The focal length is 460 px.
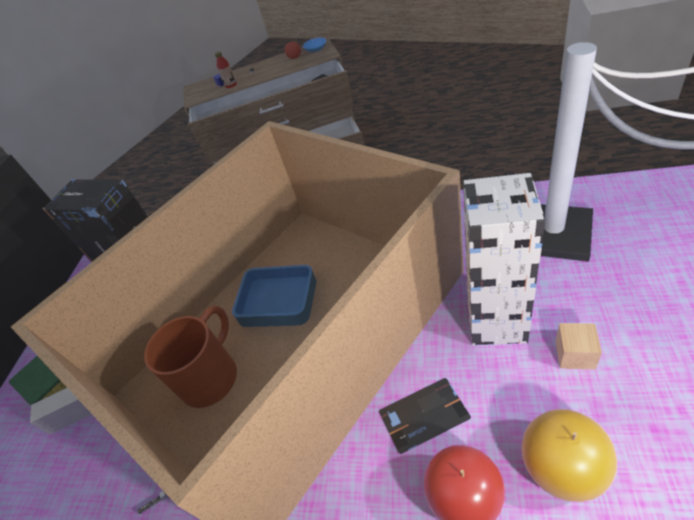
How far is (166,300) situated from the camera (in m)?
0.616

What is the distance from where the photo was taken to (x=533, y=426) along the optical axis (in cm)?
41.8

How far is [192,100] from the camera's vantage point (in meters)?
2.124

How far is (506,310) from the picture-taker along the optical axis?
49.0 cm

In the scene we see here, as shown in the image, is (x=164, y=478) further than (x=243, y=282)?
No

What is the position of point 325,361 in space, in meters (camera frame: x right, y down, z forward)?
(-0.019, 0.091, 0.415)

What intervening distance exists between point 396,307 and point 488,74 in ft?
8.275

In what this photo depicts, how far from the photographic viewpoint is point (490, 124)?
7.571ft

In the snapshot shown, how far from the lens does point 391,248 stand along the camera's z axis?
1.454ft

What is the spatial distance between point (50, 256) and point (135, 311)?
14.57 inches

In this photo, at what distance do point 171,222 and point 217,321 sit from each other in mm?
156

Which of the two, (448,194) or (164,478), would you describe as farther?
(448,194)

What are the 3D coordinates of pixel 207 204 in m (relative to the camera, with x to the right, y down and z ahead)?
(-0.185, -0.073, 0.615)

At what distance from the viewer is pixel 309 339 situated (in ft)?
1.289

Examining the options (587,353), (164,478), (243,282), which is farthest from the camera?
(243,282)

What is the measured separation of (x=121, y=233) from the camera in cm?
65.6

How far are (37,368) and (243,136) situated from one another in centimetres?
165.9
